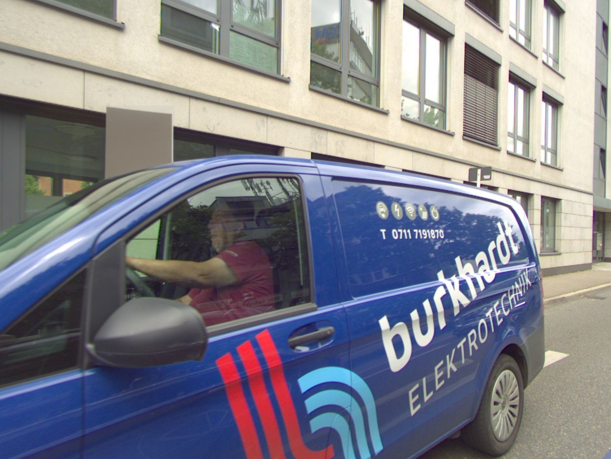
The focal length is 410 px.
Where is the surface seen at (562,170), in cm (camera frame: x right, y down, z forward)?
(957, -210, 1551)

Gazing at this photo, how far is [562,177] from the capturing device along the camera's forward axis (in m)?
15.5

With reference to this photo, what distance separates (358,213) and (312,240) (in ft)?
0.82

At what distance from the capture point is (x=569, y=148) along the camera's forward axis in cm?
1611

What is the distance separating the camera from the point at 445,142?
33.6 feet

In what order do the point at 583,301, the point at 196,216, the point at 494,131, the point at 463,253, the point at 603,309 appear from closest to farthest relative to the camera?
the point at 196,216 → the point at 463,253 → the point at 603,309 → the point at 583,301 → the point at 494,131

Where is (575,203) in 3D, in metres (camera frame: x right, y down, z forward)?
(10.75, -0.97, 16.57)

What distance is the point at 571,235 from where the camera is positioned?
16.3 m

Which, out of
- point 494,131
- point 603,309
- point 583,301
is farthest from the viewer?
point 494,131

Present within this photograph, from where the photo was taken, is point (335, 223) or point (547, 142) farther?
point (547, 142)

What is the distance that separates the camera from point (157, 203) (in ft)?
4.76

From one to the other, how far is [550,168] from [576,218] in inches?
129

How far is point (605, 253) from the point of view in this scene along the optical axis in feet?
78.0

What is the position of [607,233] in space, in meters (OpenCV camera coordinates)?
(17.13, 0.25, 23.63)

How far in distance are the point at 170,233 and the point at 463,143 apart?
35.2 feet

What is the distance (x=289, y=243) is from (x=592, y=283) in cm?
1360

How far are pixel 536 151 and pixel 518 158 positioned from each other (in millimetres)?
1592

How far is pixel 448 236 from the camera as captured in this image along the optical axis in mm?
2551

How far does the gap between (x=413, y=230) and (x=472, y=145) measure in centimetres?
1005

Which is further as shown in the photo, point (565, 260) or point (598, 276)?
point (565, 260)

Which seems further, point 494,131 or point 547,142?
point 547,142

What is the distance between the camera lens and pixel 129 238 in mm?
1344

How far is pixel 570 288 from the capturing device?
11221 millimetres
